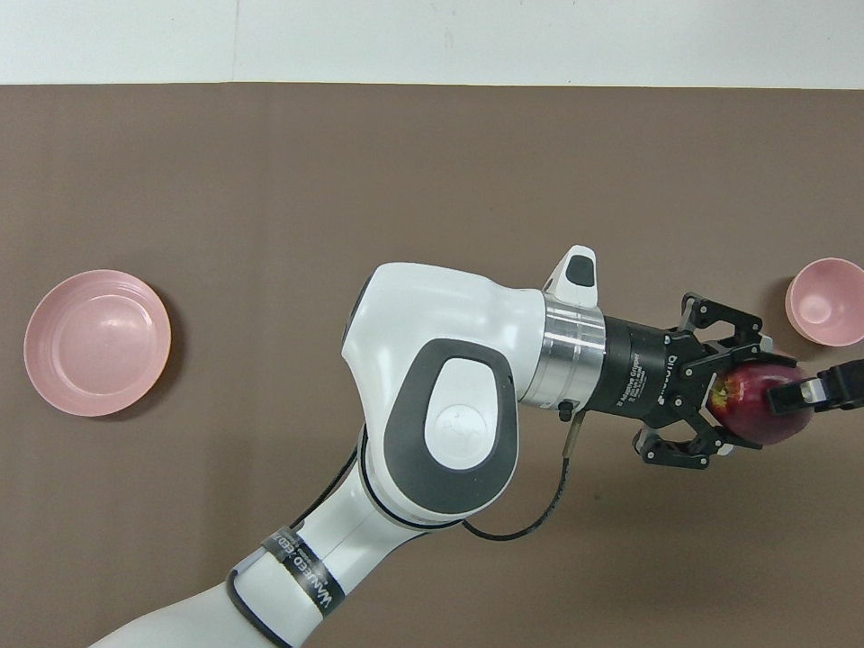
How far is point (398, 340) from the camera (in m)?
0.411
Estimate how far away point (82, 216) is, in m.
0.893
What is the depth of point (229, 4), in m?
0.946
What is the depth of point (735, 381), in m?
0.502
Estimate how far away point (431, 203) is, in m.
0.900
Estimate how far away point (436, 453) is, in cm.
37.5
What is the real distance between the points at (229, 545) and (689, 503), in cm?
62.6
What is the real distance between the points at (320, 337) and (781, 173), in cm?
72.1
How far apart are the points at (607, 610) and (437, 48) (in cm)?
84.7
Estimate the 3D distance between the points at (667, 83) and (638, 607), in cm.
75.7
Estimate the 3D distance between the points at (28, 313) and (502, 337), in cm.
79.1
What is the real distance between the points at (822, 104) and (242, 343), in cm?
92.4
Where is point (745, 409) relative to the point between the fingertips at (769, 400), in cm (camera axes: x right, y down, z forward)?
-3.3, 0.3, -3.1
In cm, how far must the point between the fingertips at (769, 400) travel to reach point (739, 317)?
9.1
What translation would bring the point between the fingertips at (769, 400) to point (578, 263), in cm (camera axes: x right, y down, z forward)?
-16.7, -11.4, -3.5
